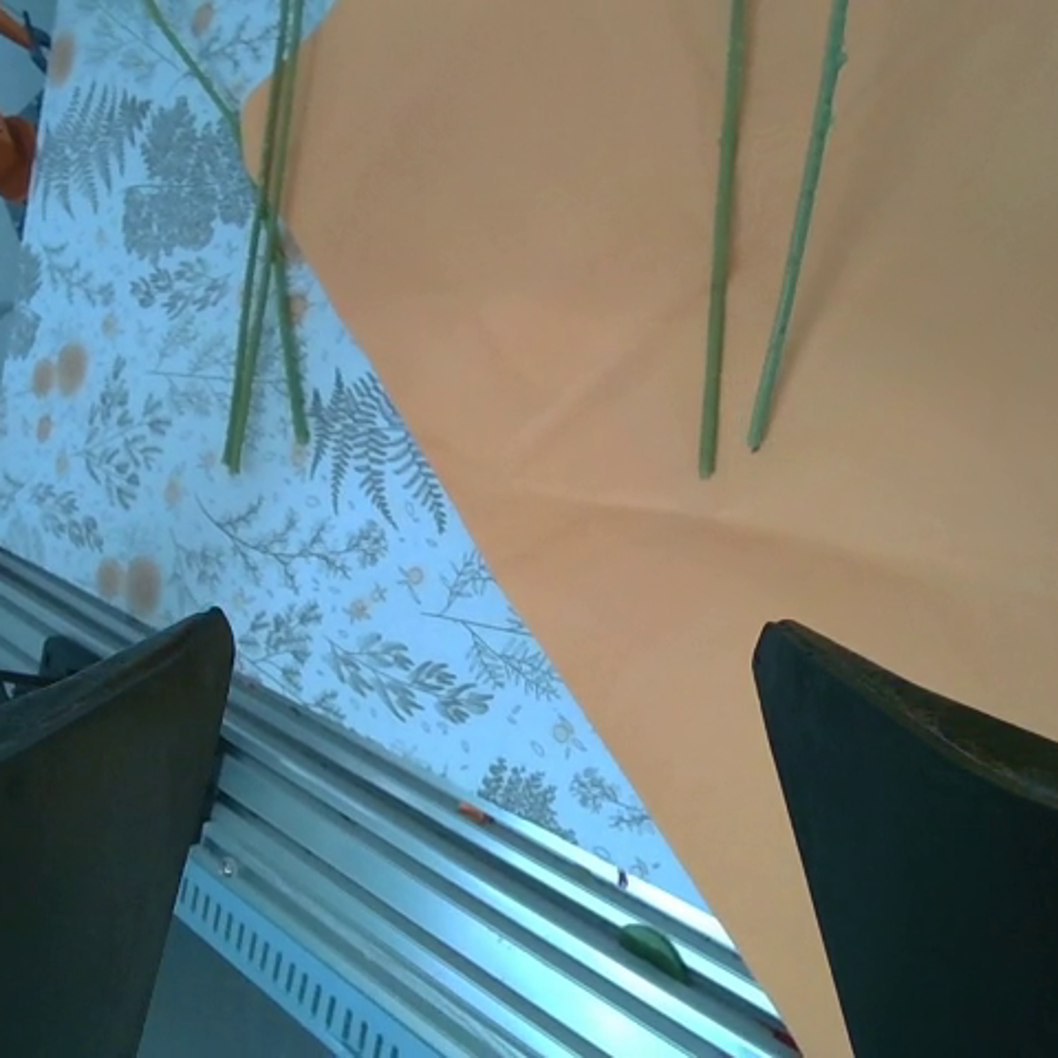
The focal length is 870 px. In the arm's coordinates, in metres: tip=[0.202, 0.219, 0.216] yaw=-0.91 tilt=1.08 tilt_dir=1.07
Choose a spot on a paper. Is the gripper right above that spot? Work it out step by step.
Paper: at (968, 501)
Spot straight below the gripper: (829, 613)
Error right in the picture ~ 0.046 m
Error up in the picture ~ 0.039 m
Picture right, in the arm's axes = (cos(yaw), sin(yaw)) = (cos(-0.91), sin(-0.91)) = (0.614, -0.790)
Picture up, in the arm's axes = (-sin(yaw), cos(yaw)) = (0.790, 0.614)
Move = error right * picture right + error up * picture up = 0.046 * (0.614, -0.790) + 0.039 * (0.790, 0.614) = (0.059, -0.012) m
Target = tip + move = (0.202, 0.219) + (0.059, -0.012) = (0.261, 0.207) m
Length of the move = sqrt(0.059**2 + (-0.012)**2) = 0.060 m
Lined up (within 0.02 m)? 0.060 >= 0.02, so no
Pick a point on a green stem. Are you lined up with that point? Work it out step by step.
Green stem: at (832, 67)
Spot straight below the gripper: (829, 613)
Error right in the picture ~ 0.007 m
Error up in the picture ~ 0.201 m
Picture right, in the arm's axes = (cos(yaw), sin(yaw)) = (cos(-0.91), sin(-0.91)) = (0.614, -0.790)
Picture up, in the arm's axes = (-sin(yaw), cos(yaw)) = (0.790, 0.614)
Move = error right * picture right + error up * picture up = 0.007 * (0.614, -0.790) + 0.201 * (0.790, 0.614) = (0.163, 0.118) m
Target = tip + move = (0.202, 0.219) + (0.163, 0.118) = (0.365, 0.337) m
Length of the move = sqrt(0.163**2 + 0.118**2) = 0.201 m
Lined up (within 0.02 m)? 0.201 >= 0.02, so no
